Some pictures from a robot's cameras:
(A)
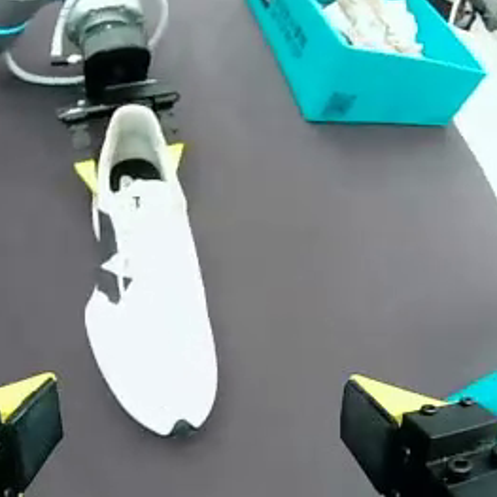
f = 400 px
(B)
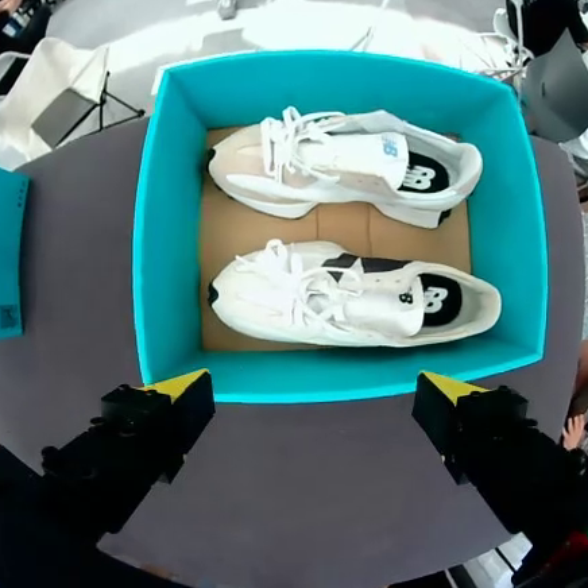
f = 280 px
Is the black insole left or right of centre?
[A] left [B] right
[B] right
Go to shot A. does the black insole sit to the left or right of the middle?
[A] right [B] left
[B] left
